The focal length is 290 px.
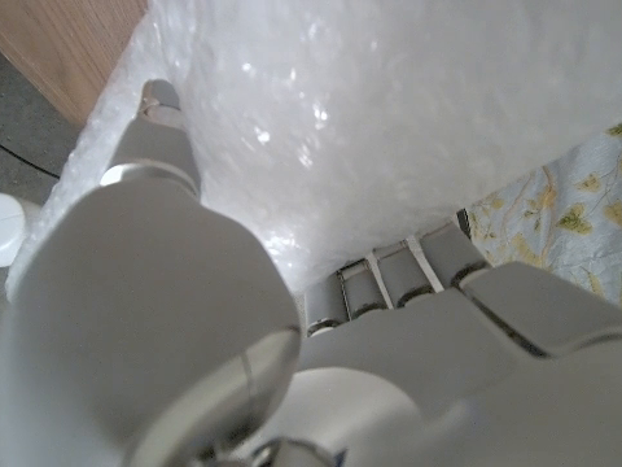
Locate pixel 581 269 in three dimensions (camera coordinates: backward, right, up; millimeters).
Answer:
(-414, 422, -51)

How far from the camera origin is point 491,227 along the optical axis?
2.042 feet

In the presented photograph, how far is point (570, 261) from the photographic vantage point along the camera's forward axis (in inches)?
16.94

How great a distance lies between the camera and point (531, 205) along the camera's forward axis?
1.667ft

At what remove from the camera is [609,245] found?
374 millimetres

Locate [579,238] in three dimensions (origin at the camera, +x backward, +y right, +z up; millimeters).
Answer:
(-416, 421, -7)

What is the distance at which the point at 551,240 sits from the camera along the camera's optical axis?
46.6 cm

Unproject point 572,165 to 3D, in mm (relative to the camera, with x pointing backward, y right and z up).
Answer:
(-426, 415, 99)

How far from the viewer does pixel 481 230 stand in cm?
65.8

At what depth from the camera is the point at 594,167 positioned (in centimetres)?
39.3

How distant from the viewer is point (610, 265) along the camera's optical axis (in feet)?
1.22

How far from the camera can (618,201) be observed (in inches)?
14.27
